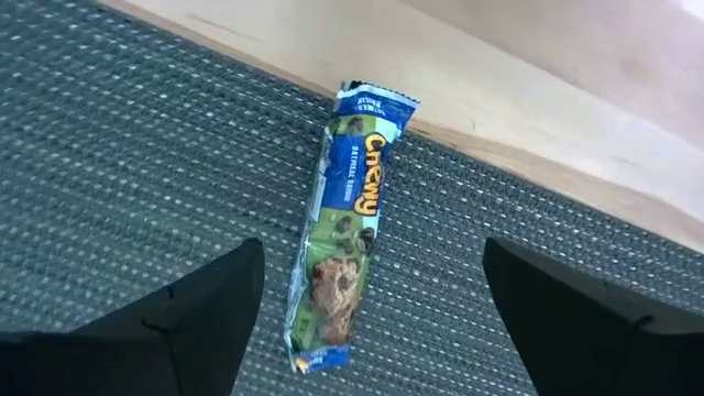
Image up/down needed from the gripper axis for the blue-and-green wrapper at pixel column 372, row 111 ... Up
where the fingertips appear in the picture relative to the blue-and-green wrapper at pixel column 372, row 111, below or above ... Below
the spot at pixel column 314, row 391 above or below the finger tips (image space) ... Below
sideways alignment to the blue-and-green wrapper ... 0.2 centimeters left
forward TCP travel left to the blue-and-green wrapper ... 4.3 centimeters
